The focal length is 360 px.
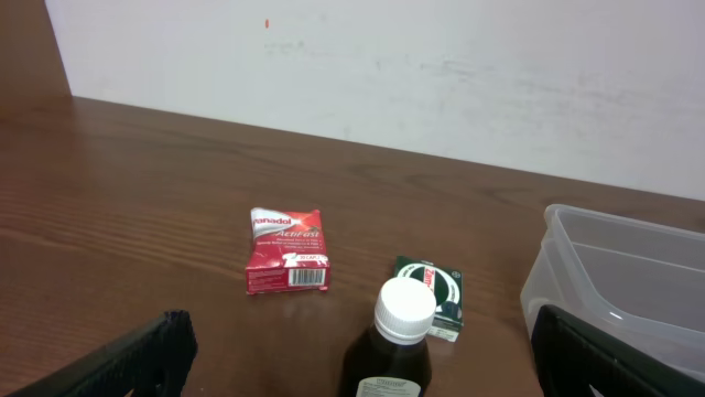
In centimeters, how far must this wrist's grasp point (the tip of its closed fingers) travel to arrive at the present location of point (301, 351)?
19.8

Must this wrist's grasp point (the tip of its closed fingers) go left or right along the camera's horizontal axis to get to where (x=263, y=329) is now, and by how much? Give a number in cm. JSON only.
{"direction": "left", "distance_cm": 7.2}

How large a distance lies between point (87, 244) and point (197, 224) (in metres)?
0.10

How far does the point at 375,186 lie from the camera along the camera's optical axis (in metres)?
0.50

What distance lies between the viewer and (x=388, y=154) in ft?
1.96

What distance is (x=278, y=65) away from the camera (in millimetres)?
556

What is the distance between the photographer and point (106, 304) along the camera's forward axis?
28.2cm

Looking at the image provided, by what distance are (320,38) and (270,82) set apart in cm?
10.8

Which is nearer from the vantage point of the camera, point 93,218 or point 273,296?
point 273,296

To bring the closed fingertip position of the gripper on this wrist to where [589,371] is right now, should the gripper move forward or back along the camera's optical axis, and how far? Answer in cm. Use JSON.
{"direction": "back", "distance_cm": 2.2}

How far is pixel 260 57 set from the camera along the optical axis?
551mm

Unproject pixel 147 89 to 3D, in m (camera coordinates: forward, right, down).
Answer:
(0.603, -0.355, -0.186)

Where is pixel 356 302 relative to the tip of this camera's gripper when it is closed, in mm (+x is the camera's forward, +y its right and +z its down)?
(225, 2, 59)

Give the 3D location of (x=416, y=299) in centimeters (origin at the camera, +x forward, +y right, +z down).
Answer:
(18.1, 3.1, 5.1)

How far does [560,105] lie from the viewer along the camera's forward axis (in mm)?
539

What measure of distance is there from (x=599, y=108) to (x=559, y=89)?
72 millimetres

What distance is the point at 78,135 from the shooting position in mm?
513

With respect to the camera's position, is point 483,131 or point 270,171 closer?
point 270,171

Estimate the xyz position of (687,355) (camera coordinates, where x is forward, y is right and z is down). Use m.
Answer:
(0.218, 0.204, 0.096)

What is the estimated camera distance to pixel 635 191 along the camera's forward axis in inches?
23.75

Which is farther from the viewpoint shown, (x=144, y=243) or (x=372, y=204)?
(x=372, y=204)

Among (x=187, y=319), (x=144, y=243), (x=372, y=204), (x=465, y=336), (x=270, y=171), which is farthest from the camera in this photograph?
(x=270, y=171)

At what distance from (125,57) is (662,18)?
787 mm

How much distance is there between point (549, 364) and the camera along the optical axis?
0.09 meters

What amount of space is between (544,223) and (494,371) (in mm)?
268

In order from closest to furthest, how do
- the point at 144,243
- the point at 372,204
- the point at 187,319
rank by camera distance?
the point at 187,319
the point at 144,243
the point at 372,204

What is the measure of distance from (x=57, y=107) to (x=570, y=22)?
2.606 feet
